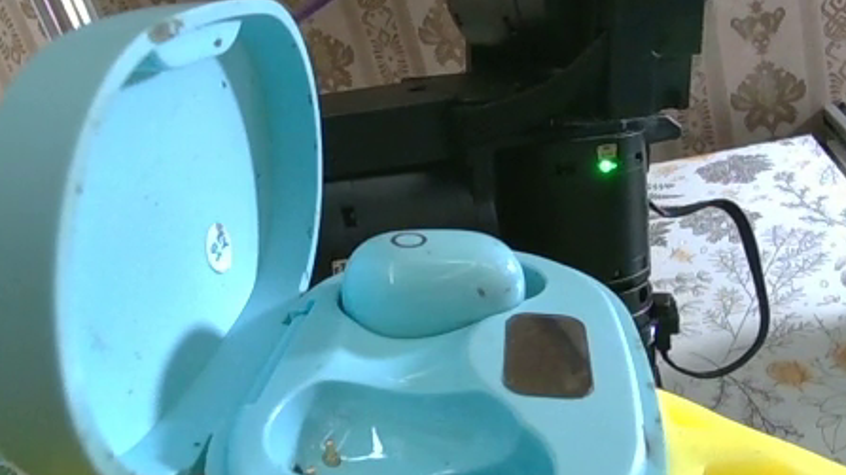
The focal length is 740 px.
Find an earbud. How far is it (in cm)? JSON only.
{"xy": [434, 281], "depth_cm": 9.0}
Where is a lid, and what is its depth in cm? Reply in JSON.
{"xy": [139, 209], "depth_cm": 8.4}
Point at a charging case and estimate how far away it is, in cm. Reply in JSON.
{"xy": [462, 466], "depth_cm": 7.1}
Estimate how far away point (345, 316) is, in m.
0.09
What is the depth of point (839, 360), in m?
0.40
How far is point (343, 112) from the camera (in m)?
0.20
